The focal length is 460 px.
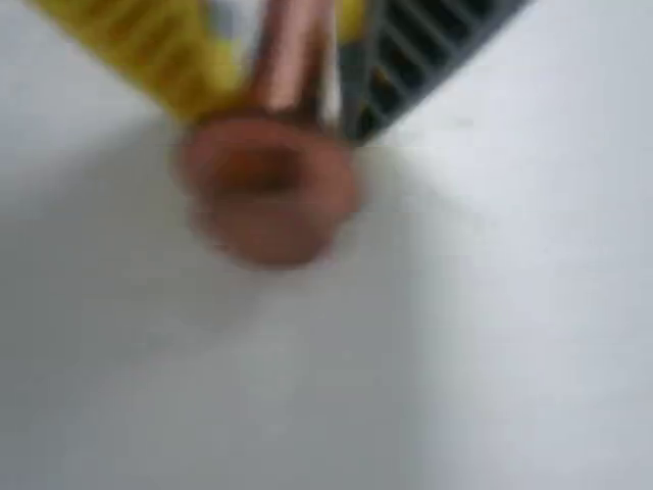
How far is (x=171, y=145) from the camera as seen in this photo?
0.096 metres

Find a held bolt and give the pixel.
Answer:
[267,188]
